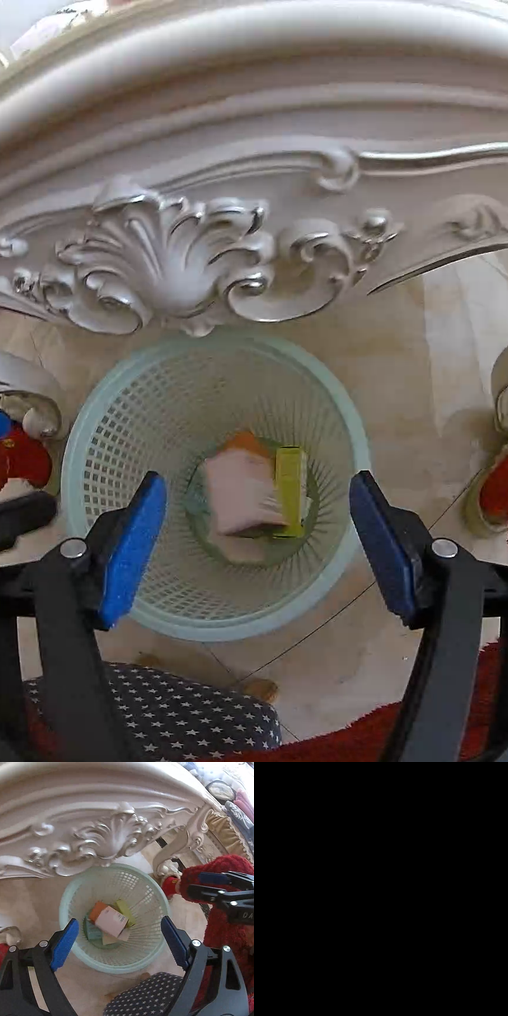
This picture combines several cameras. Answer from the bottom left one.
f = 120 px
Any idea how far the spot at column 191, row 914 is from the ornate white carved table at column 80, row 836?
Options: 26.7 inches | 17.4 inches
26.7 inches
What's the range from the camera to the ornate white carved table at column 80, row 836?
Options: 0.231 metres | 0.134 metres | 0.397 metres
0.134 metres
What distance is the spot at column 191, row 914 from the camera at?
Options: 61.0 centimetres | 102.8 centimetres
61.0 centimetres
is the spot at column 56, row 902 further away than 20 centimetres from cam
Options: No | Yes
Yes
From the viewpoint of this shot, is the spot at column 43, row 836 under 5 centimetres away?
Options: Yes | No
No
